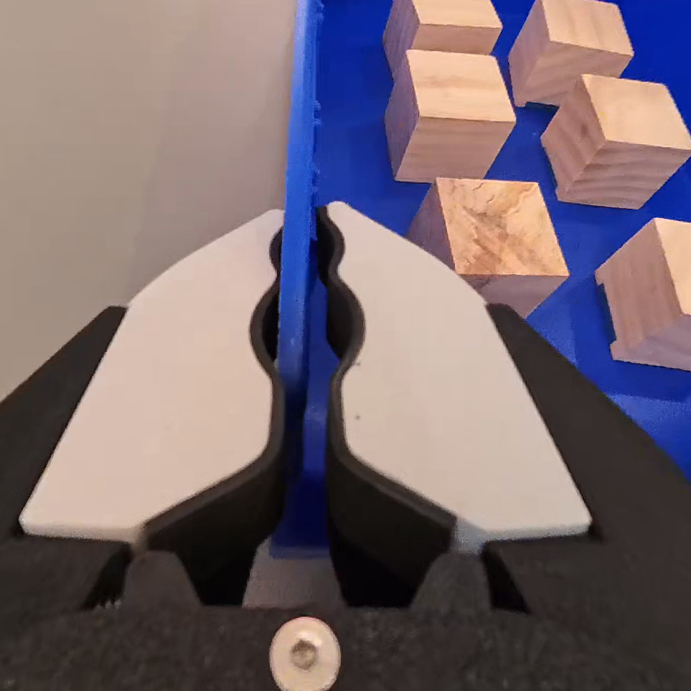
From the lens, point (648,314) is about 0.20m away.
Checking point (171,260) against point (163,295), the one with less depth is point (163,295).
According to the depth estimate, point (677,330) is 0.20m from the camera.
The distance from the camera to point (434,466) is 0.07m.
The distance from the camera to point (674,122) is 0.23m.
